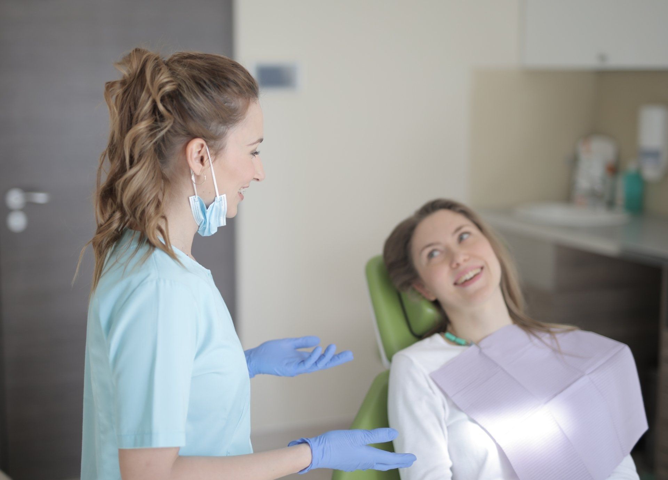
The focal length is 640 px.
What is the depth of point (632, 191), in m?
2.775
